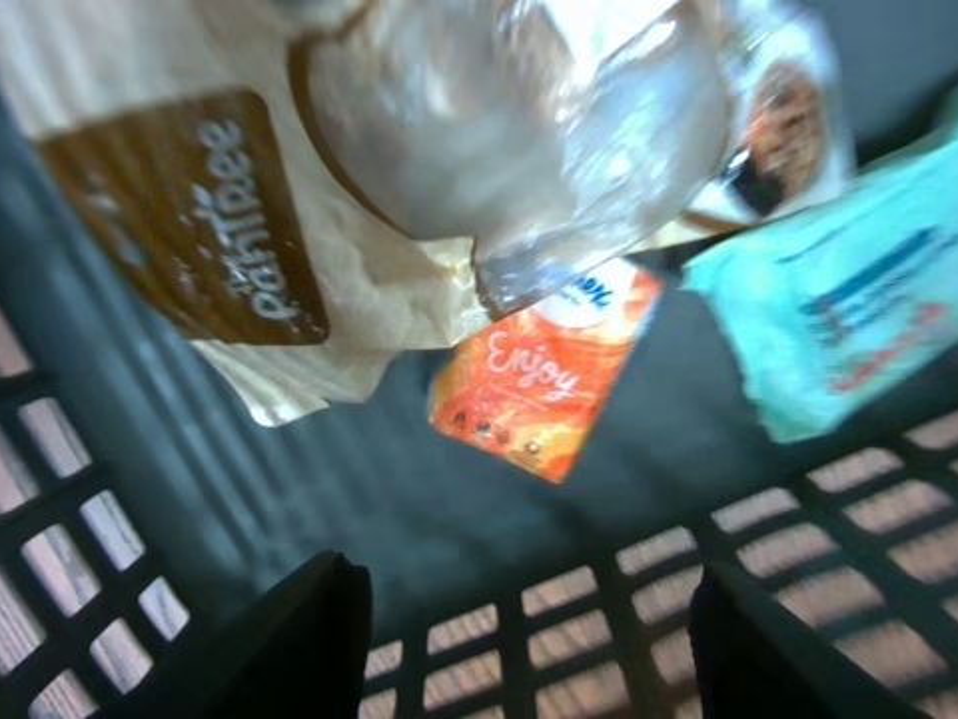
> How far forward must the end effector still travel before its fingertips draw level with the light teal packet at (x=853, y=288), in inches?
4.7 in
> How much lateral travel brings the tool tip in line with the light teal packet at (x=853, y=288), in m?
Right: 0.102 m
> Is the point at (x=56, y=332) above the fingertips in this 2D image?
Yes
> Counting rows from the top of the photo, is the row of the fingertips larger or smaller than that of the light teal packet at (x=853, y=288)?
Larger
